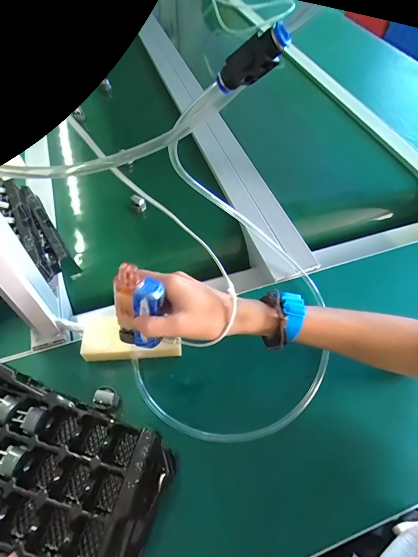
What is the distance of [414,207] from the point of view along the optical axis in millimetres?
668

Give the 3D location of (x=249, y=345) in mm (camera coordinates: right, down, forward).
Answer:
(50, 84, 414)

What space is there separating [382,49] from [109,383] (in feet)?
3.698

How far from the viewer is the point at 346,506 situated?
1.146 feet

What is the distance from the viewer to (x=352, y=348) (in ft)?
1.166

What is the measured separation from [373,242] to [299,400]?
33.8 cm

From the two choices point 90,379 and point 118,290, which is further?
point 90,379

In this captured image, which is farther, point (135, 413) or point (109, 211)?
point (109, 211)

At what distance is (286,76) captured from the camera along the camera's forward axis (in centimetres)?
95.8

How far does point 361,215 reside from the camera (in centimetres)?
76.7

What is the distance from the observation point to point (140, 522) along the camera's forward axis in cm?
30.1

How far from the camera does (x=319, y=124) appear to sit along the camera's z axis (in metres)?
0.873

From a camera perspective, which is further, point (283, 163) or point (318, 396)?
point (283, 163)

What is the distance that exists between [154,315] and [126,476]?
14.5cm

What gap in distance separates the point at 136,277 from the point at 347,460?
0.307m

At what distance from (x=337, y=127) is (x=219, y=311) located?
693 mm

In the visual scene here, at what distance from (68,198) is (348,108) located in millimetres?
654

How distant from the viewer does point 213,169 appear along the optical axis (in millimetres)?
645

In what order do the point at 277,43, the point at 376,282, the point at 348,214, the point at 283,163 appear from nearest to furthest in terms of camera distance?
the point at 277,43, the point at 376,282, the point at 348,214, the point at 283,163

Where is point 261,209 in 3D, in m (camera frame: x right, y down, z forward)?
(0.091, -0.121, 0.578)

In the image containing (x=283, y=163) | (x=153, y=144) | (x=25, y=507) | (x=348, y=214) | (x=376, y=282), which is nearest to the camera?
(x=153, y=144)

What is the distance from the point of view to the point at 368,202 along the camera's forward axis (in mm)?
763

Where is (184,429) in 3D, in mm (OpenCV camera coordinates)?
(-27, 170, 369)
